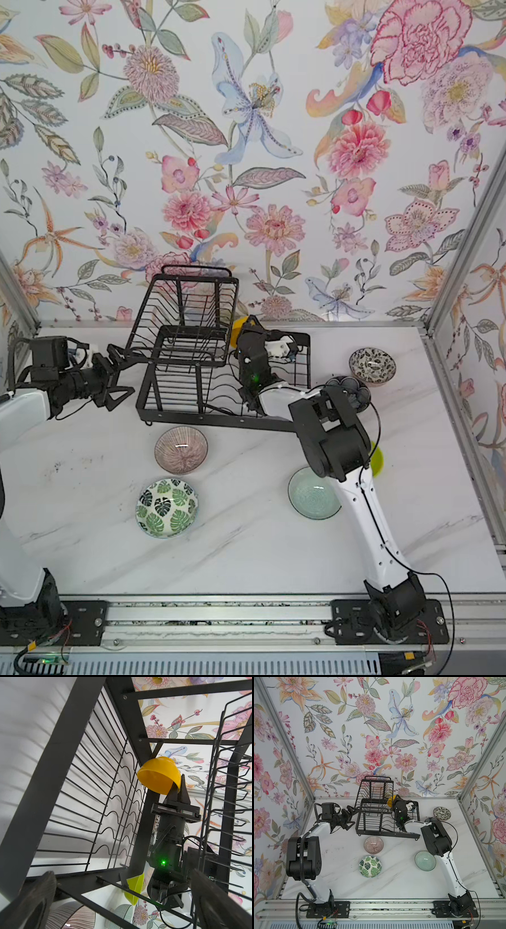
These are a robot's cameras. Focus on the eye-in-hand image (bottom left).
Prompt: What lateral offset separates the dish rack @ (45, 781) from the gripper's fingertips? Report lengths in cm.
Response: 7.4 cm left.

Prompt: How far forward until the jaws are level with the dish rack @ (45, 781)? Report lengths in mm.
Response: About 70 mm.

